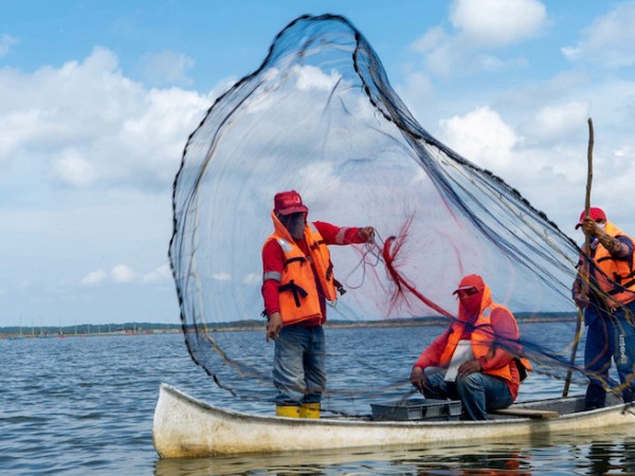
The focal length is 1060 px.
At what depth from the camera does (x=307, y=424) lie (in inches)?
391

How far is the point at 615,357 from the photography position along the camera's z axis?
1075 cm

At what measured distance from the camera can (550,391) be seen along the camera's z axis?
17.2m

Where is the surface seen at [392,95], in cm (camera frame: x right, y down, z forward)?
(68, -130, 968)

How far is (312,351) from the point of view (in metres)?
9.93

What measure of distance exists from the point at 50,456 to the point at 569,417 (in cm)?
556

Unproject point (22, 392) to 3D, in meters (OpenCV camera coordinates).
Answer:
(-6.40, 3.37, 23.09)

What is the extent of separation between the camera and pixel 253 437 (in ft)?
32.5

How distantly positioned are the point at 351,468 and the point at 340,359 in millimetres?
1269

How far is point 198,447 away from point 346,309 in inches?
75.1

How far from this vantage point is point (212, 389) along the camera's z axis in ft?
69.7

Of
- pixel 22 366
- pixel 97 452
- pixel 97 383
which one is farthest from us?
pixel 22 366

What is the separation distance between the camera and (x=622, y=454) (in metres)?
9.59

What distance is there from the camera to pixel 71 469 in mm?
10490

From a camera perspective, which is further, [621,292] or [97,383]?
[97,383]

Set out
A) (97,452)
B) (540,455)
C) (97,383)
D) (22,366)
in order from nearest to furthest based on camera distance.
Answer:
(540,455) < (97,452) < (97,383) < (22,366)

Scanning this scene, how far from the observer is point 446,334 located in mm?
10274

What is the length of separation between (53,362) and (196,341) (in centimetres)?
3993

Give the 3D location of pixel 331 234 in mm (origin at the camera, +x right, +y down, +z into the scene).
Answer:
(133, -34, 9812)

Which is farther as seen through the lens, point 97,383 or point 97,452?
point 97,383

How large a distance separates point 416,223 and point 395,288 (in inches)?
28.3

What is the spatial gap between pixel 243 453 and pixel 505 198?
340 cm

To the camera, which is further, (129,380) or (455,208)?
(129,380)
